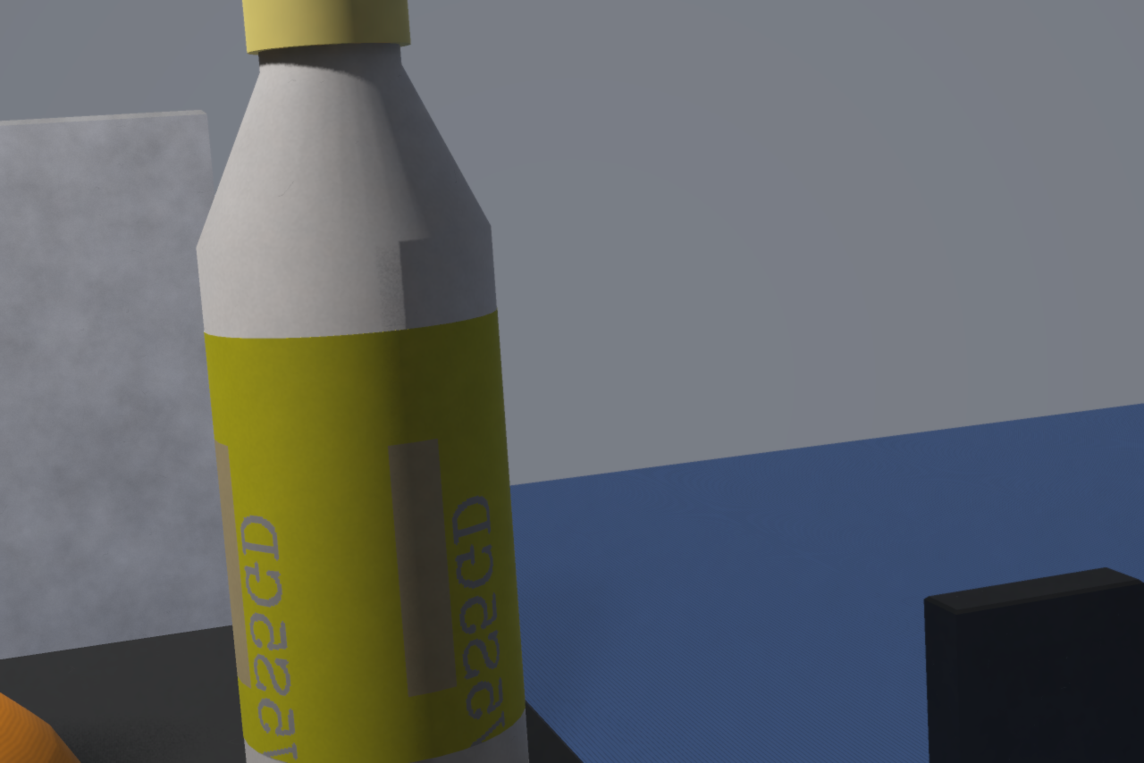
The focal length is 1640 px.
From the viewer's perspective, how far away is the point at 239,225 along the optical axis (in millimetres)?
288

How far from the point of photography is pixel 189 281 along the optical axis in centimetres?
137.9

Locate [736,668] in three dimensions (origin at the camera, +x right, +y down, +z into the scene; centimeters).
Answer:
(31.3, 54.9, 313.5)

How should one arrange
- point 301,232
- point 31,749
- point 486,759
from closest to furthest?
point 31,749, point 301,232, point 486,759

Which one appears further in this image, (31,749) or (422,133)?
(422,133)

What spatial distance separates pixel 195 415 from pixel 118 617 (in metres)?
0.184

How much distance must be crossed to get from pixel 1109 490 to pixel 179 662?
424.5 centimetres

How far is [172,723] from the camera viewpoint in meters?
0.369

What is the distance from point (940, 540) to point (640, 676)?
1152mm

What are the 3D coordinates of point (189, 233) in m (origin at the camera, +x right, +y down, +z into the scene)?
(-0.321, -0.124, 1.374)

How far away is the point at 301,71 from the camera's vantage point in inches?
11.45

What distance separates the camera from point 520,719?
0.315 metres

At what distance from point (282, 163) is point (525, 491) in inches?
179.09

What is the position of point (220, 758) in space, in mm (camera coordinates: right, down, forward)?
(-74, 79, 345)

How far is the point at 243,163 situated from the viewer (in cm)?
29.2

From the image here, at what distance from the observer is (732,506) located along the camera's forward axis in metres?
4.472

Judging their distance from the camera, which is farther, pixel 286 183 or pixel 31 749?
pixel 286 183

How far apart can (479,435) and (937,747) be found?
170.4 cm

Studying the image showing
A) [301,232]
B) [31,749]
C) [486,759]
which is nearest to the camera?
[31,749]

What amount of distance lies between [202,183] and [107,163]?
0.077 metres

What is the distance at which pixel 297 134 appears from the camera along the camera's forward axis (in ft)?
0.943

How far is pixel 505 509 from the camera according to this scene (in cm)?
30.9
